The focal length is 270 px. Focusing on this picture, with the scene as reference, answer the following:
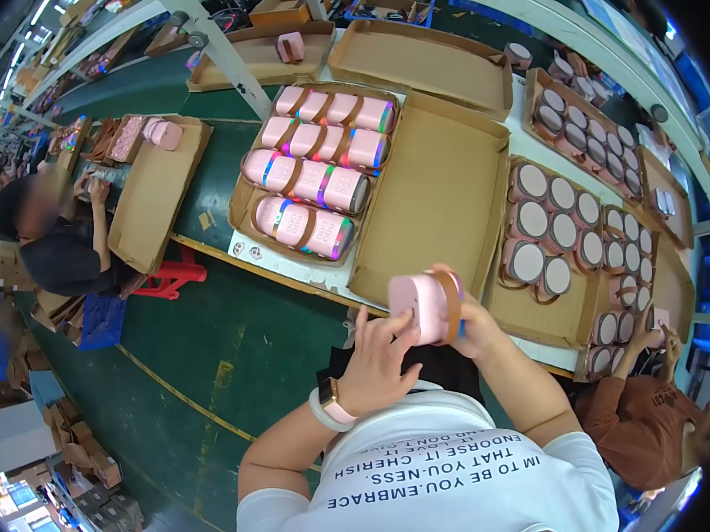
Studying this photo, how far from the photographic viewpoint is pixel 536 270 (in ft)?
1.672

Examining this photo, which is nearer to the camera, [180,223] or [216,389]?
[180,223]

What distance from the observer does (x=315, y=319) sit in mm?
1374

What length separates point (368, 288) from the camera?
1.978 ft

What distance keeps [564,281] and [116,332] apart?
2404 millimetres

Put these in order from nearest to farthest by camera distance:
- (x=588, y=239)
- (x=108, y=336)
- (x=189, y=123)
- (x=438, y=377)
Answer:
(x=438, y=377) → (x=588, y=239) → (x=189, y=123) → (x=108, y=336)

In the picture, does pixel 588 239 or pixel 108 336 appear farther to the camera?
pixel 108 336

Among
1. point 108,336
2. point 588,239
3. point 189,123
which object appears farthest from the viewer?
point 108,336

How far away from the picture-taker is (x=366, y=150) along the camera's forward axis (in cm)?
55.2

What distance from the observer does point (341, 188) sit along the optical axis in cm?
54.5

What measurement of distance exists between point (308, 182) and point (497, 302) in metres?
0.514

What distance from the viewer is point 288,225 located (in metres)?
0.552

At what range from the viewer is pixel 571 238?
0.511 meters

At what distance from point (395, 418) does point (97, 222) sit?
3.720 feet

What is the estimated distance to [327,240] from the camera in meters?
0.542

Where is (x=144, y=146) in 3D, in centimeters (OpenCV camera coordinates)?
(-75.8, -45.1, 71.0)

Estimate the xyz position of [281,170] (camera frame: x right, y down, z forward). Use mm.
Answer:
(-158, -209, 556)

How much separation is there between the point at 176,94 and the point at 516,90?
1171 mm

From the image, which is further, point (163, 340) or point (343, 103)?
point (163, 340)

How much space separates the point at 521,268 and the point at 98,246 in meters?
1.308

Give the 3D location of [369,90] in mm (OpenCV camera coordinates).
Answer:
(44, -439, 584)

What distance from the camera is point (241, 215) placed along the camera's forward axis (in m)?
0.637

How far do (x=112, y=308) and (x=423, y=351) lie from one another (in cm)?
199.7
